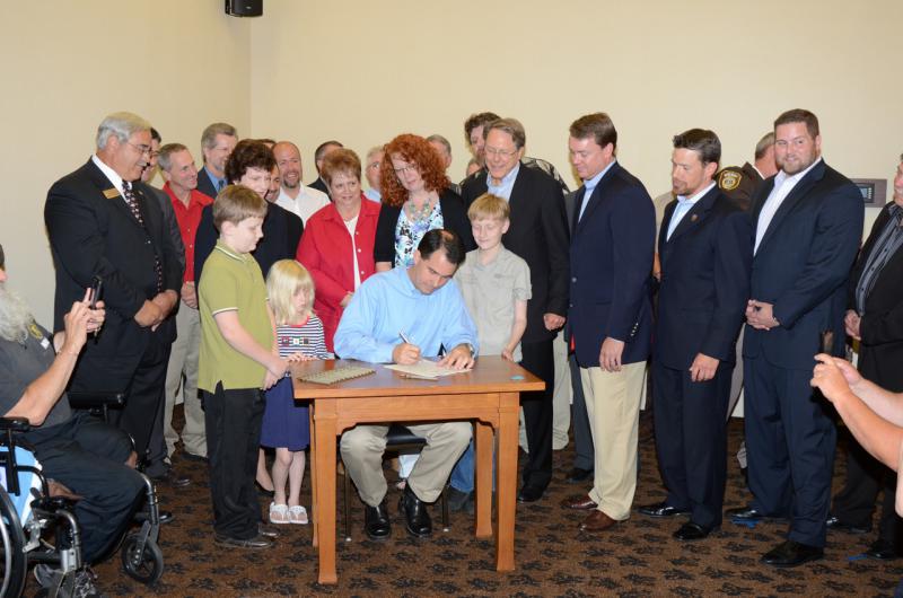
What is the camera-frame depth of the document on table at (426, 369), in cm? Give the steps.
Edge pixels: (385, 365), (466, 372)
True size across the view ≈ 35.0 cm
Size in pixels = √((466 − 385)² + (372 − 365)²) = 81 px
Focal length ≈ 920 px
Depth = focal length × true size / size in pixels = 920 × 35.0 / 81 = 397.5 cm
